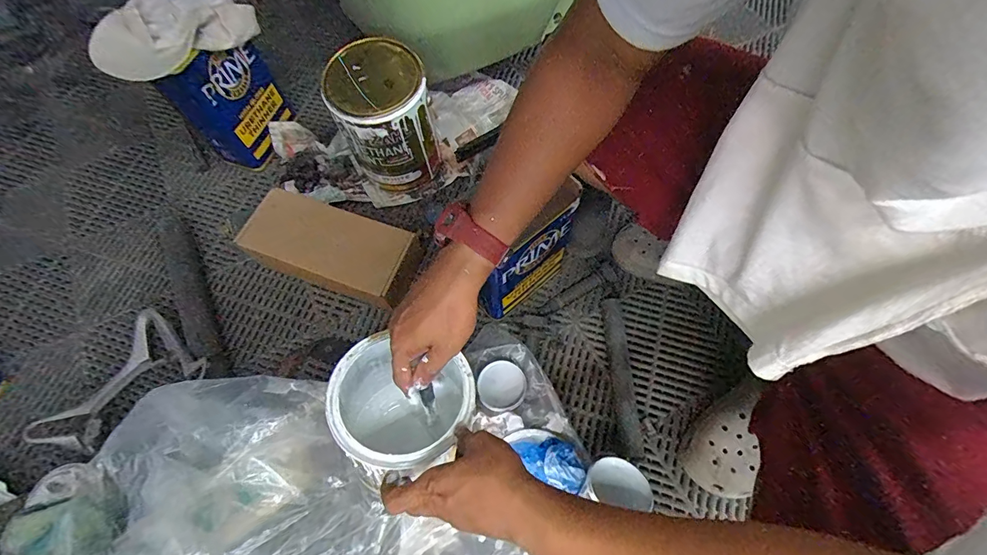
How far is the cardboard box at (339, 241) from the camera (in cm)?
74.5
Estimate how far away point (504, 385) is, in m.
0.66
